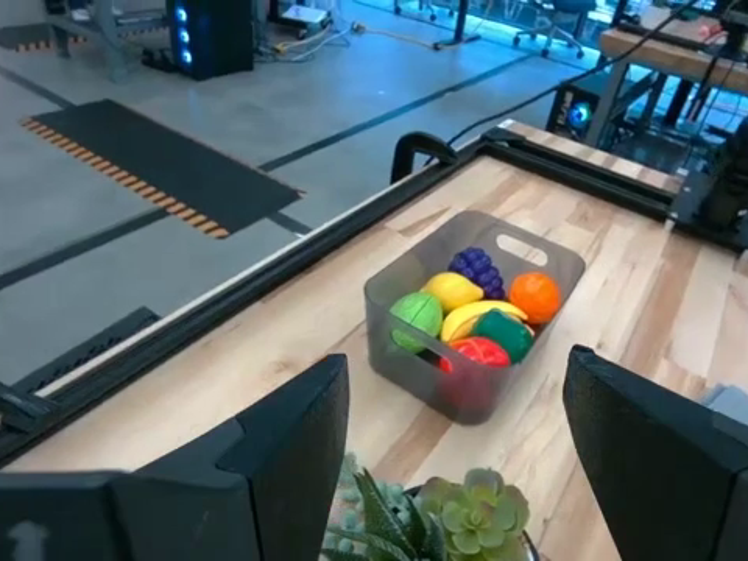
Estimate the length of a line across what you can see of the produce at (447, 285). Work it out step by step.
True span ≈ 4.0 cm
Opposite edges: (436, 274), (464, 302)
Span in the image = √((464 - 436)² + (302 - 274)²) = 40 px
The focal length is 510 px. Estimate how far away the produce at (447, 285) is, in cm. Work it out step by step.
Distance = focal length × true span / span in the image = 510 × 4.0 / 40 = 51.0 cm
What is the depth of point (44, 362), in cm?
144.0
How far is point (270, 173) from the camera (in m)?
2.453
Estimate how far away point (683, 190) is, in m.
0.776
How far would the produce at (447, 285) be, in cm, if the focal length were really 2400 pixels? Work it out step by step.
Distance = focal length × true span / span in the image = 2400 × 4.0 / 40 = 240.0 cm
